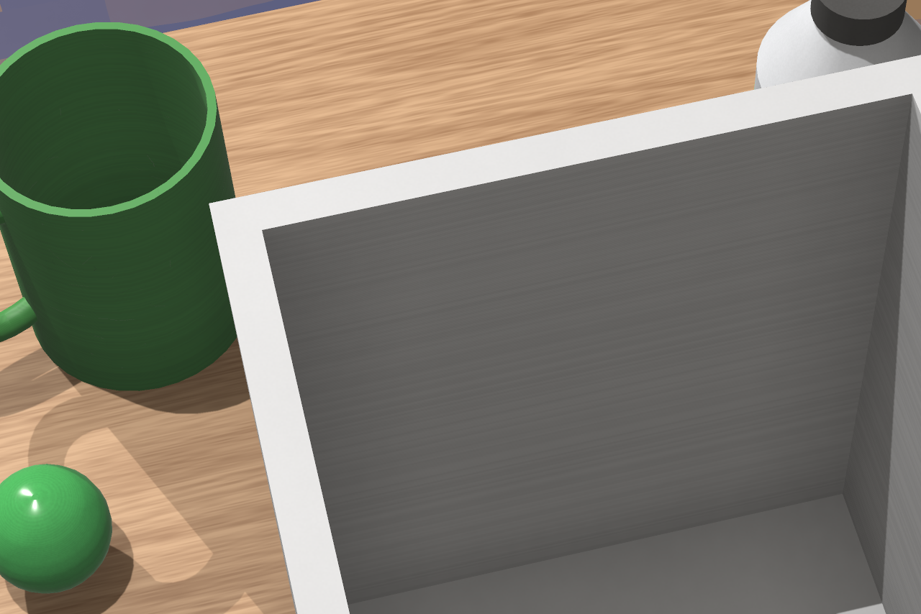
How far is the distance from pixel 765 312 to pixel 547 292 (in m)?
0.075

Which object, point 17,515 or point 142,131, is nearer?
point 17,515

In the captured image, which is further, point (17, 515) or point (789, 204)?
point (17, 515)

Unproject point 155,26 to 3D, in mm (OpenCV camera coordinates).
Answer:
(-264, -243, 2183)

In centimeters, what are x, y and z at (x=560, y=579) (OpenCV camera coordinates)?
(3.3, 9.0, 83.6)

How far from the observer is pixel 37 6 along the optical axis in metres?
2.201

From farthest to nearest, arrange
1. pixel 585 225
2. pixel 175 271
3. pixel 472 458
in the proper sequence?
pixel 175 271 > pixel 472 458 > pixel 585 225

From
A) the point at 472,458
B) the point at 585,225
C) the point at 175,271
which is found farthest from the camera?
the point at 175,271

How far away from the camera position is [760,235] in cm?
70.9

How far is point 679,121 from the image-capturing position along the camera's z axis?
66.7 centimetres

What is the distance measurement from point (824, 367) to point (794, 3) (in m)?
0.239

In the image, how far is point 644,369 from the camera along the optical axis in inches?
29.68

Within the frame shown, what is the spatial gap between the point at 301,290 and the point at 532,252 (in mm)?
64

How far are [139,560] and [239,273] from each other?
231mm

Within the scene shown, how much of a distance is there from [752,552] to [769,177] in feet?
0.633

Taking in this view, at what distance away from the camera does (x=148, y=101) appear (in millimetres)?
873

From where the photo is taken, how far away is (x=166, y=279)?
2.751 feet

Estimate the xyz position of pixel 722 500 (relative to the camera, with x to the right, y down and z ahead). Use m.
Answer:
(0.087, 0.064, 0.834)

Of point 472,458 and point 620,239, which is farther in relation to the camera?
point 472,458

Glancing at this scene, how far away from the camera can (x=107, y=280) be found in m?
0.830

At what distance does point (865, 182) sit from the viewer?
2.293 feet

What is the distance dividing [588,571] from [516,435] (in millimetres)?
88

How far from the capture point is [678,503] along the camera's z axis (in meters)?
0.829
